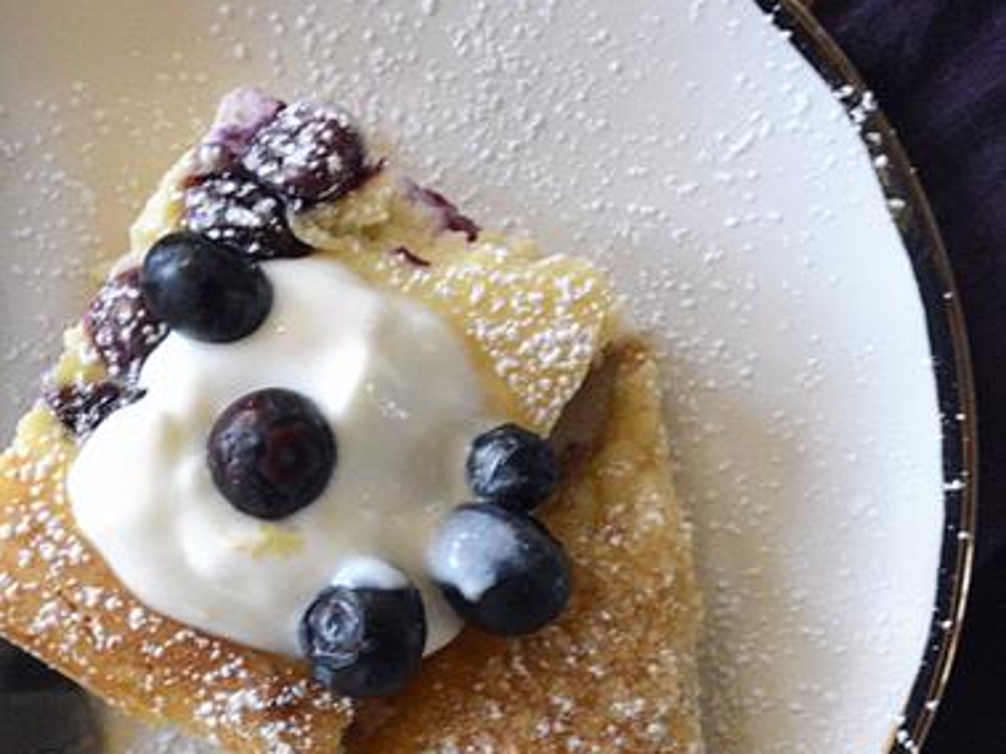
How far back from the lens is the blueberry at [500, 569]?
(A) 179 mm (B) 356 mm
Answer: (B) 356 mm
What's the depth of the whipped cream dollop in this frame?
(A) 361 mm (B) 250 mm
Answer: (A) 361 mm
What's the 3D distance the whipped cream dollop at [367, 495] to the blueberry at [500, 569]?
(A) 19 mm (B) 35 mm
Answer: (A) 19 mm
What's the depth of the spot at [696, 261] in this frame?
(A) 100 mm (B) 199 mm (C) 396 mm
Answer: (C) 396 mm
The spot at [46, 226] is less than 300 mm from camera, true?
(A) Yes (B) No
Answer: (B) No
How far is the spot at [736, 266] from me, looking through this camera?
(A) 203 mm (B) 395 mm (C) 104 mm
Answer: (B) 395 mm
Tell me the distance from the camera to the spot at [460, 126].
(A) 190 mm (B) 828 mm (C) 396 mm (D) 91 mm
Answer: (C) 396 mm
